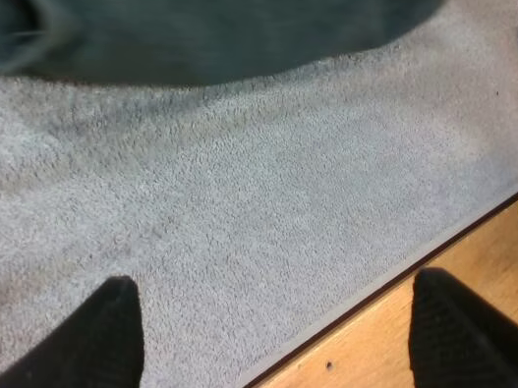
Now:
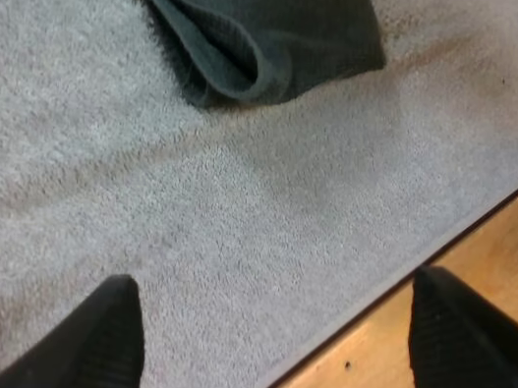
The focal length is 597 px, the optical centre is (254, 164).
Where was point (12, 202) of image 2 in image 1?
[3, 184]
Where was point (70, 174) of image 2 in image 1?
[63, 159]
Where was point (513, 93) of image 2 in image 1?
[506, 106]
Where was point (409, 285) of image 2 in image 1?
[396, 288]
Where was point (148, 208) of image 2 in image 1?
[140, 198]
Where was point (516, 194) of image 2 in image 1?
[503, 206]
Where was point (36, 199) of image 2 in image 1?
[28, 182]
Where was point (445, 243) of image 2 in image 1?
[432, 249]
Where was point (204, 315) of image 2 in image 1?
[190, 308]
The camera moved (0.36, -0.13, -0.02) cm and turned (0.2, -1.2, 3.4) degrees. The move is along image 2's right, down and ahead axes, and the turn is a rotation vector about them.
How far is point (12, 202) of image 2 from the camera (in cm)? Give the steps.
In image 1: (3, 184)
Lens distortion: small
With the camera's turn undone = (3, 184) rotated by (-0.2, 1.2, -3.4) degrees = (19, 200)
Parallax in x = 19 - 12 = 7 px, too small to triangulate
Estimated depth ≈ 26.9 cm
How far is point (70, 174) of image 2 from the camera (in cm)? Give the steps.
In image 1: (63, 159)
Lens distortion: small
With the camera's turn undone = (63, 159) rotated by (-0.2, 1.2, -3.4) degrees = (77, 172)
Parallax in x = 77 - 70 = 7 px, too small to triangulate
Estimated depth ≈ 28.6 cm
